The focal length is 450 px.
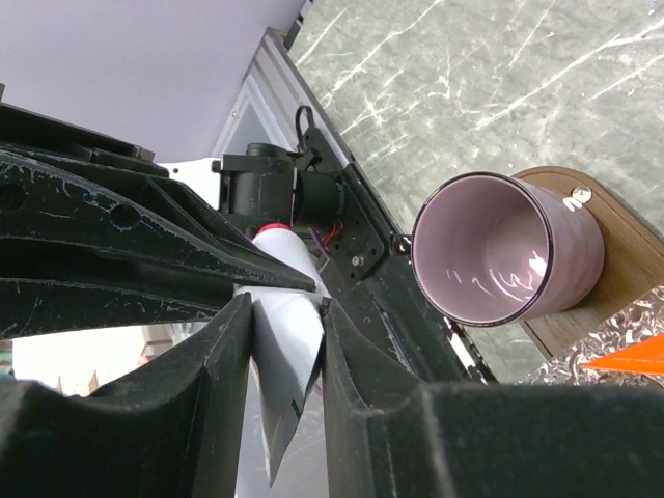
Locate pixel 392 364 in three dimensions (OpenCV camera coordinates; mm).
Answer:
(11, 22, 87)

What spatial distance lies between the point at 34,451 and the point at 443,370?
0.410 m

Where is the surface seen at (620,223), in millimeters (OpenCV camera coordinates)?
(178, -16, 287)

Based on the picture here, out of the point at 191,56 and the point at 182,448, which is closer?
the point at 182,448

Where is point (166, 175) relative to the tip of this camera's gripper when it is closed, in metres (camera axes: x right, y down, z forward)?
(-0.058, -0.050, 0.045)

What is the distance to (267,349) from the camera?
132 mm

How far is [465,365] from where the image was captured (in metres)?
0.396

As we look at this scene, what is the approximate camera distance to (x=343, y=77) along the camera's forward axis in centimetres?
52.3

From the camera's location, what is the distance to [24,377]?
2194mm

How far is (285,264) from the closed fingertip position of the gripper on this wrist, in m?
0.042

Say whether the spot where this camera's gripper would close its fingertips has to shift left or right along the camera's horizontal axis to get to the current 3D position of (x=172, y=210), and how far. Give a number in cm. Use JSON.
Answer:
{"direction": "left", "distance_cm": 4.8}

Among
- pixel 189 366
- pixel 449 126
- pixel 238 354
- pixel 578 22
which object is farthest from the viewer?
pixel 449 126

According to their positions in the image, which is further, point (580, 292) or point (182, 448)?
point (580, 292)

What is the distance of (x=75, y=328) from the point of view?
0.139 meters

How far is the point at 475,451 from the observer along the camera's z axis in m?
0.031

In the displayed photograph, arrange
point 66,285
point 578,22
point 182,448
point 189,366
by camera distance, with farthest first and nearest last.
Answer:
1. point 578,22
2. point 66,285
3. point 189,366
4. point 182,448

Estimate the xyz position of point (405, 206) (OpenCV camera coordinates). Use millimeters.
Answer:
(71, -42, 451)

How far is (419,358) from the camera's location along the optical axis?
432mm

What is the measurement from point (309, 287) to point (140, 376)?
10.3 cm

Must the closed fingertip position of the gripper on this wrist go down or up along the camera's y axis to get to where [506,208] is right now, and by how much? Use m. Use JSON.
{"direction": "up", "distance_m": 0.046}

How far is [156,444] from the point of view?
0.166ft

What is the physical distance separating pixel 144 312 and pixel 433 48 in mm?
382

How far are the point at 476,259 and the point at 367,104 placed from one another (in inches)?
9.47

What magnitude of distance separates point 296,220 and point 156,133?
365 millimetres

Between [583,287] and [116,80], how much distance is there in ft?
2.001

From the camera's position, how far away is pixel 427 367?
0.424 metres

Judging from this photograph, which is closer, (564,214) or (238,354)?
(238,354)
